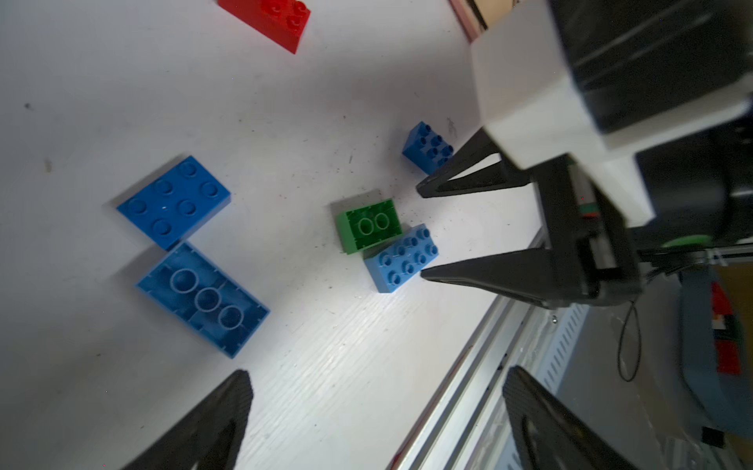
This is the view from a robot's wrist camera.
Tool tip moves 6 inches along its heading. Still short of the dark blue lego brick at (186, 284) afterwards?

No.

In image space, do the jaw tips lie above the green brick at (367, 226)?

No.

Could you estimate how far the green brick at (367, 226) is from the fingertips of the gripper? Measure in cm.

13.5 centimeters.

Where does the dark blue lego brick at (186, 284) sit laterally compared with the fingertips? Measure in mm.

Left 108 millimeters.

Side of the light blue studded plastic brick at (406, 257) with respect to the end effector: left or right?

Right.

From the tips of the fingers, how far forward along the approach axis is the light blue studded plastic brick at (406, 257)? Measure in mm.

132 millimeters.

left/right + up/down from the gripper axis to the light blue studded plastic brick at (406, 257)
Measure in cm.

Right 2.7 centimeters, down 3.5 centimeters.

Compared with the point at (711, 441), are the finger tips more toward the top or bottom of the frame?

Top.

